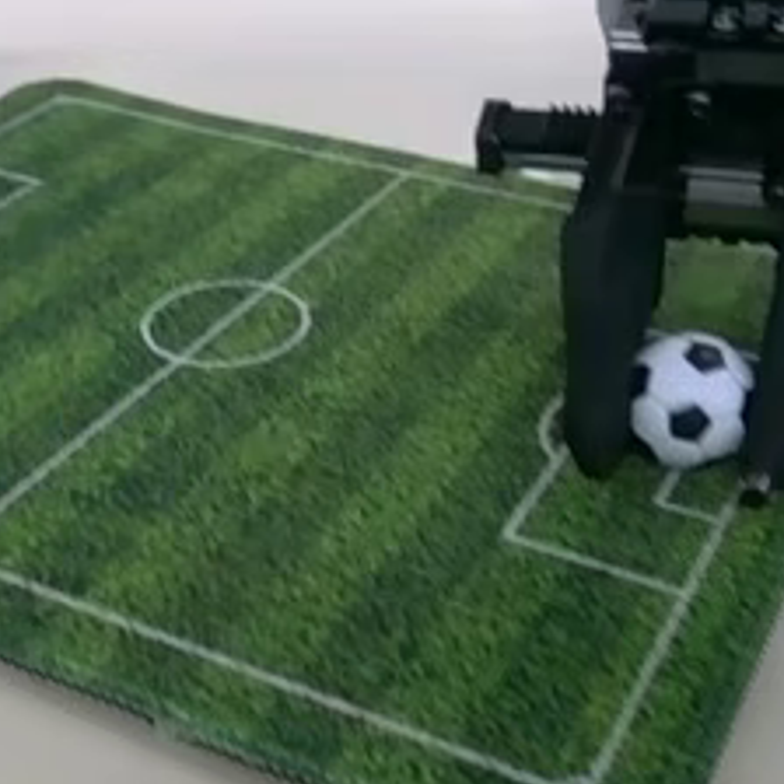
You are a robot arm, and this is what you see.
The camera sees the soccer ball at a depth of 8.6 in.
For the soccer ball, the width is 0.7 in.
